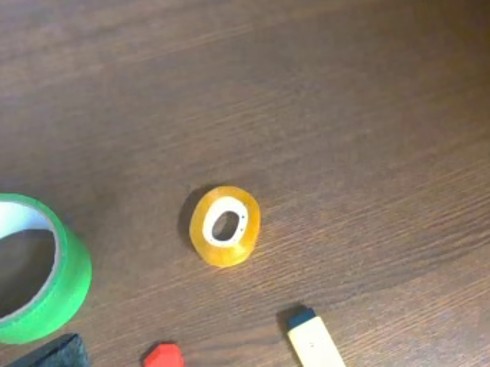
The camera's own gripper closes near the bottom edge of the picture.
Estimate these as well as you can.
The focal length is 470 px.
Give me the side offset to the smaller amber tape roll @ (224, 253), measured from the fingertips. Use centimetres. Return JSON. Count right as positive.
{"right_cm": -6.9}
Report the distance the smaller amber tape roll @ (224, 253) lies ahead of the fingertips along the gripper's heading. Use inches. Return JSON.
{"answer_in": 8.5}
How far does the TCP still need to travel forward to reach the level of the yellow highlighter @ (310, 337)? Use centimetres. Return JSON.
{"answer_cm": 18.0}
